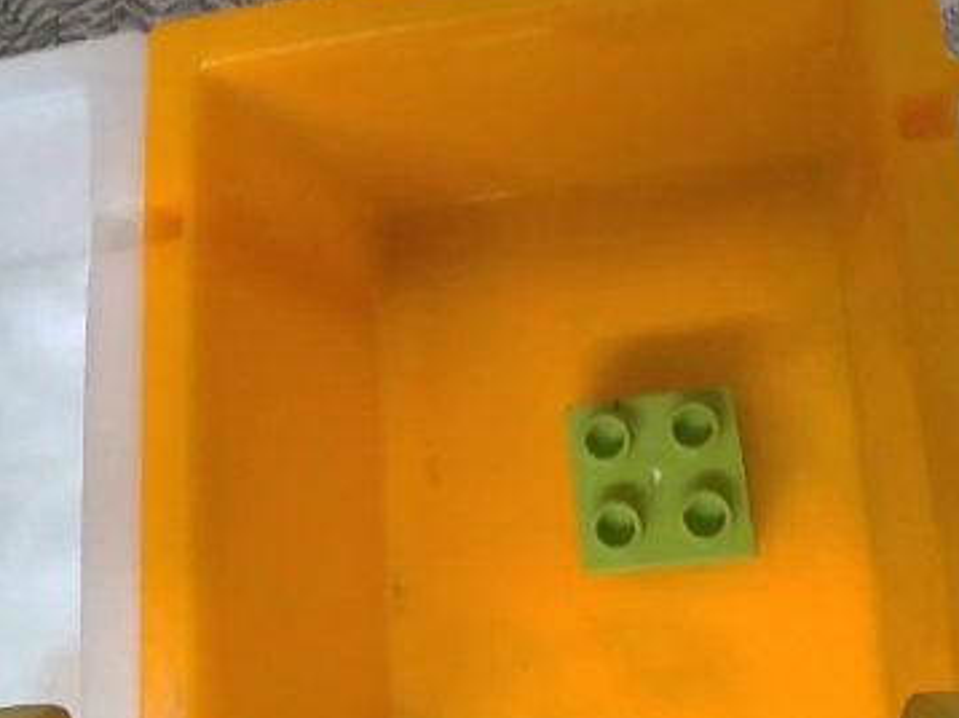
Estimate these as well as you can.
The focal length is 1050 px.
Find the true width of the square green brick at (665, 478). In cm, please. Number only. 3.1
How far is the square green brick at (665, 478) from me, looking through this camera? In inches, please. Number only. 7.5
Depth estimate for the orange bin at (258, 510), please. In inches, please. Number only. 6.7
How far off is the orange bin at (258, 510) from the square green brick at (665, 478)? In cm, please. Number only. 7.3
